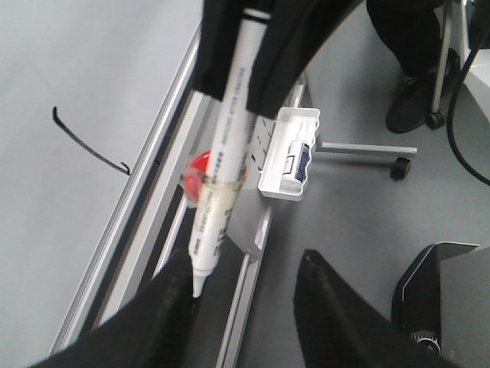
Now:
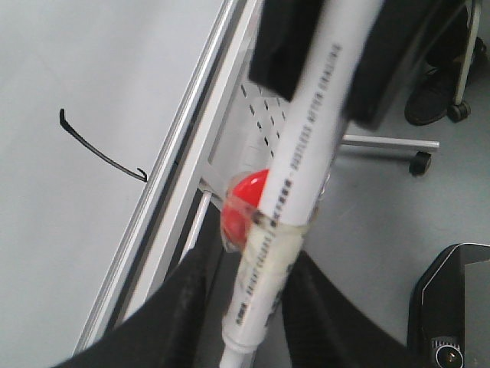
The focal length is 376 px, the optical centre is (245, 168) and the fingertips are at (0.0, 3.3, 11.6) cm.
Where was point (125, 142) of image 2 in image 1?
[112, 139]
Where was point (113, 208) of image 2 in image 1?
[98, 197]
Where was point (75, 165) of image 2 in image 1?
[65, 157]
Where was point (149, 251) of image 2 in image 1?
[130, 245]
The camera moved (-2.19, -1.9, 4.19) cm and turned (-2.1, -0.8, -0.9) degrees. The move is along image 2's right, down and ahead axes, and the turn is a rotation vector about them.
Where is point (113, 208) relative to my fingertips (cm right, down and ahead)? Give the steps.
Match in image 1: (98, 197)
Lens distortion: small
Corrected for the turn = (98, 197) rotated by (2.1, 0.8, 0.9) degrees = (104, 181)
Disparity in y = 181 - 208 = -27 px
Pixels from centre = 181 - 168 = 13 px
Depth = (focal length * move down - pixels from centre * move ahead) / disparity = (376 * (-1.9) - 13 * 4.19) / (-27) = (-714.4 - 54.47) / (-27) = -768.87 / (-27) = 28.5 cm
Right of the camera = (x - centre x) * depth / focal length = (113 - 245) * 28.5 / 376 = -10.0 cm
Down from the camera = (y - centre y) * depth / focal length = (208 - 168) * 28.5 / 376 = 3.0 cm
From the fingertips = (right, down, depth) - fingertips = (-10.0, 3.0, 28.5) - (0.0, 3.3, 11.6) = (-10.0, -0.3, 16.9) cm
Between the fingers? no
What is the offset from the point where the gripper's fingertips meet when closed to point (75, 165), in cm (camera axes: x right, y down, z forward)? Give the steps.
Match in image 1: (65, 157)
Lens distortion: small
Corrected for the turn = (65, 157) rotated by (2.1, 0.8, 0.9) degrees = (71, 141)
Disparity in y = 141 - 165 = -24 px
Pixels from centre = 141 - 168 = -27 px
Depth = (focal length * move down - pixels from centre * move ahead) / disparity = (376 * (-1.9) - (-27) * 4.19) / (-24) = (-714.4 - (-113.13)) / (-24) = -601.27 / (-24) = 25.1 cm
Right of the camera = (x - centre x) * depth / focal length = (75 - 245) * 25.1 / 376 = -11.3 cm
Down from the camera = (y - centre y) * depth / focal length = (165 - 168) * 25.1 / 376 = -0.2 cm
From the fingertips = (right, down, depth) - fingertips = (-11.3, -0.2, 25.1) - (0.0, 3.3, 11.6) = (-11.3, -3.5, 13.5) cm
Between the fingers? no
